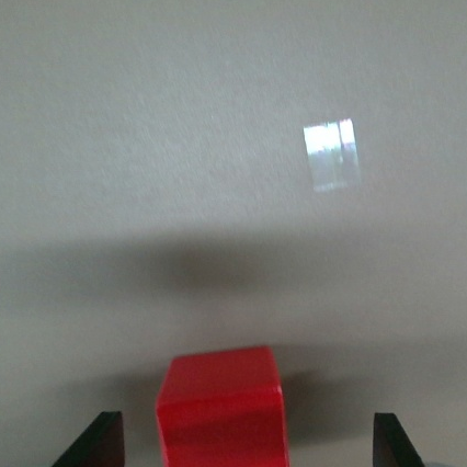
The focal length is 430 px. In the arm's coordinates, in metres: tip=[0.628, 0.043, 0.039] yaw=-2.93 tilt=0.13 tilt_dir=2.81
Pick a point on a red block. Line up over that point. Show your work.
Red block: pixel (224, 428)
Going straight down, the gripper lands at: (249, 422)
Gap right in the picture: about -0.009 m
Gap up in the picture: about -0.001 m
Picture right, in the arm's axes = (cos(yaw), sin(yaw)) = (cos(-2.93), sin(-2.93)) = (-0.978, -0.210)
Picture up, in the arm's axes = (-sin(yaw), cos(yaw)) = (0.210, -0.978)
Move = gap right * picture right + gap up * picture up = -0.009 * (-0.978, -0.210) + (-0.001) * (0.210, -0.978) = (0.009, 0.003) m
New position = tip + move = (0.628, 0.043) + (0.009, 0.003) = (0.637, 0.046) m
Length of the move = sqrt(0.009^2 + 0.003^2) = 0.009 m
Lined up before the move (within 0.02 m)? 0.009 < 0.02, so yes
